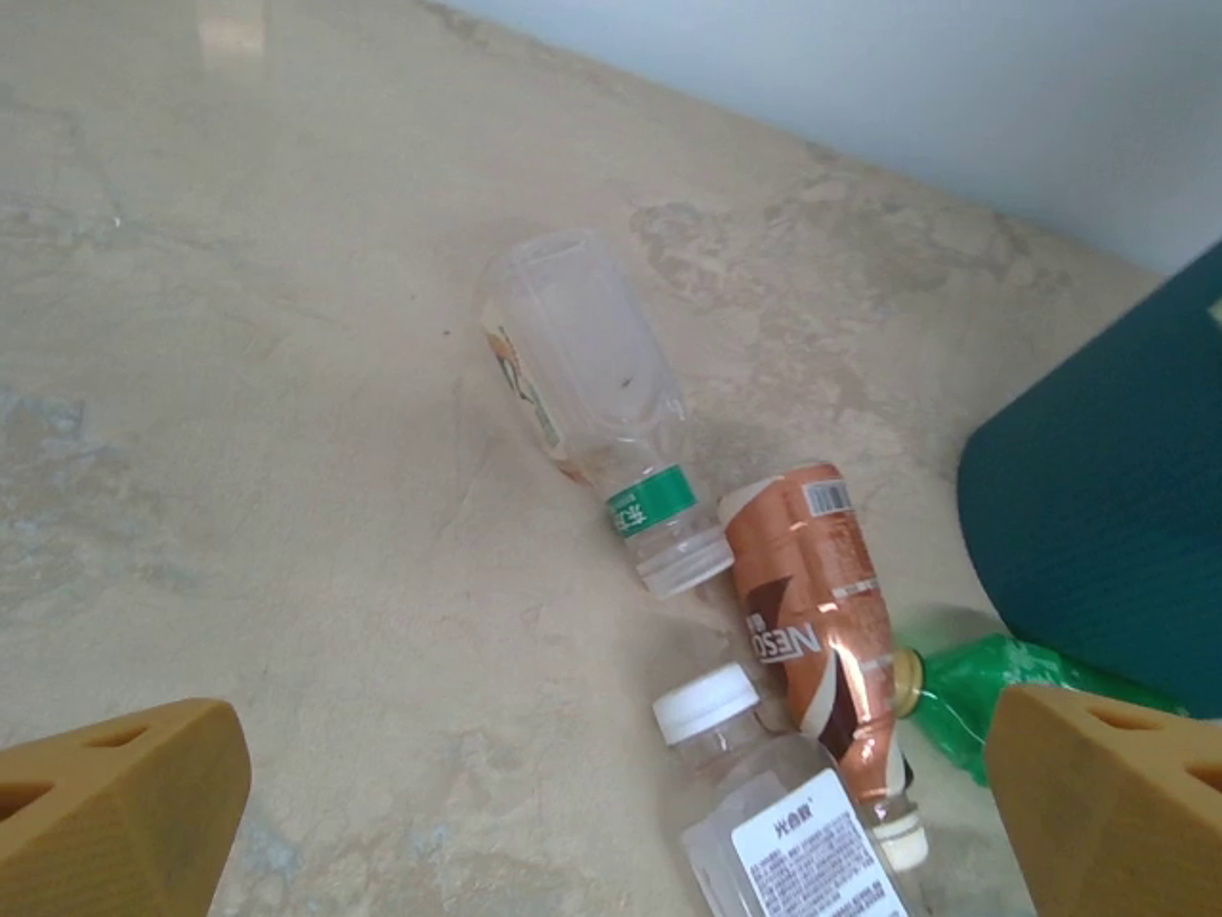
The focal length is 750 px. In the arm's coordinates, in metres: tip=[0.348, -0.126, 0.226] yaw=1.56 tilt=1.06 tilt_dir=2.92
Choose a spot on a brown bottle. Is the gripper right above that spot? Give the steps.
Brown bottle: at (821, 612)
Spot straight below the gripper: (391, 848)
Offset right in the image ≈ 0.148 m
Offset up in the image ≈ 0.087 m
Image right, in the arm's axes = (cos(yaw), sin(yaw)) = (cos(1.56), sin(1.56)) = (0.011, 1.000)
Image up, in the arm's axes = (-sin(yaw), cos(yaw)) = (-1.000, 0.011)
Move = offset right · image right + offset up · image up = 0.148 · (0.011, 1.000) + 0.087 · (-1.000, 0.011) = (-0.085, 0.149) m
Goal = tip + move = (0.348, -0.126) + (-0.085, 0.149) = (0.263, 0.023) m
Distance to move = √((-0.085)² + 0.149²) = 0.172 m
Lined up (within 0.02 m)? 0.172 ≥ 0.02, so no
